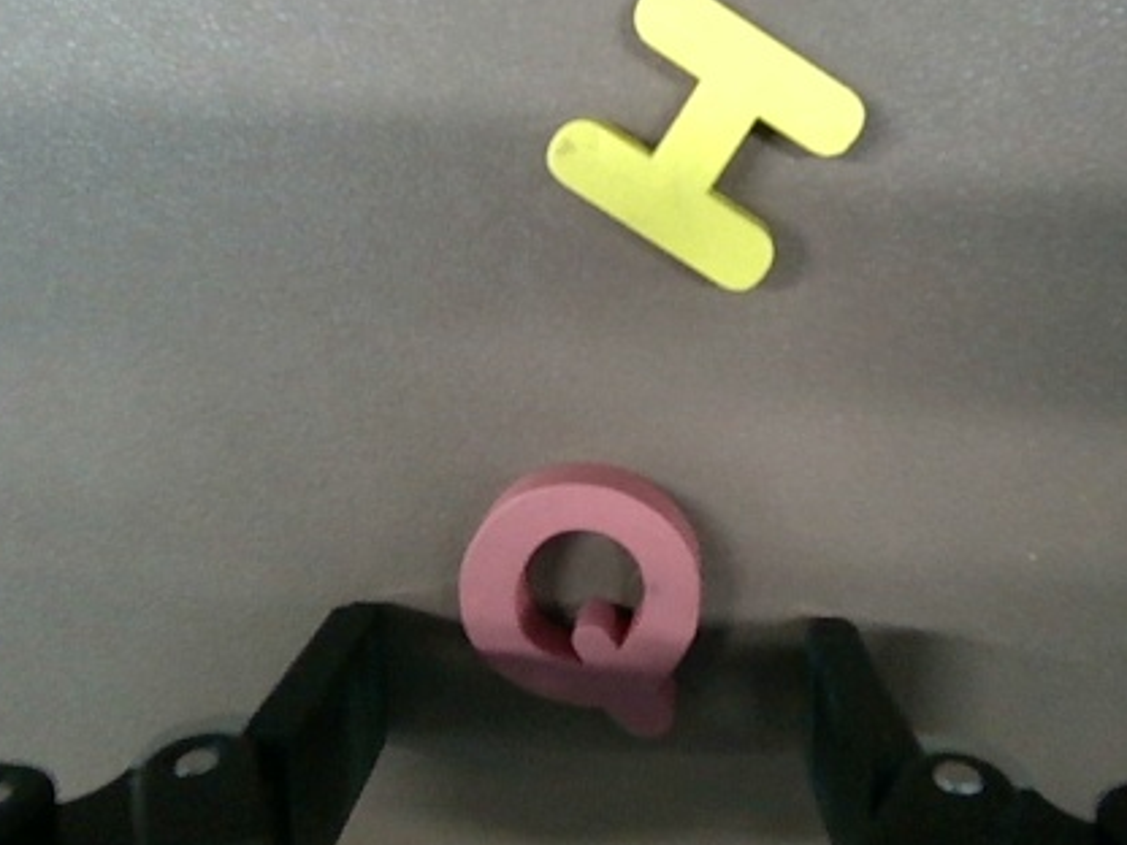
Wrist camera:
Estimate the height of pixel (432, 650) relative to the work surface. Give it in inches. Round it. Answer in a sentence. Relative to the work surface, the height of pixel (432, 650) is 0 inches.
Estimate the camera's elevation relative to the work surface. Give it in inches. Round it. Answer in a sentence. The camera is 5 inches above the work surface.
